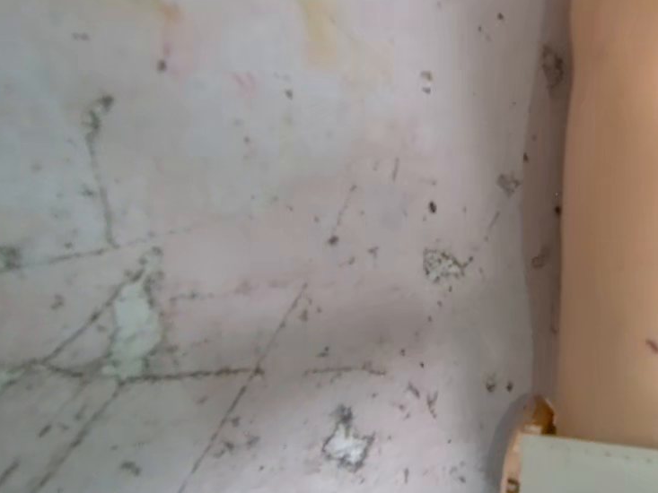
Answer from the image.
How far does the surface at (211, 121) lie from the point of view of this shot? 9.6 cm from the camera.
What's the depth of the surface at (113, 273) in this frame? Its depth is about 9.2 cm.
depth of the surface at (467, 154) Looks like 12.1 cm.
What's the straight distance from the surface at (467, 154) over to the surface at (117, 139)? My estimate is 6.4 cm.
What's the distance to the surface at (124, 306) from the camera position? About 9.3 cm.
Tell me the distance between the camera and the surface at (117, 139). Estimated at 9.1 cm.
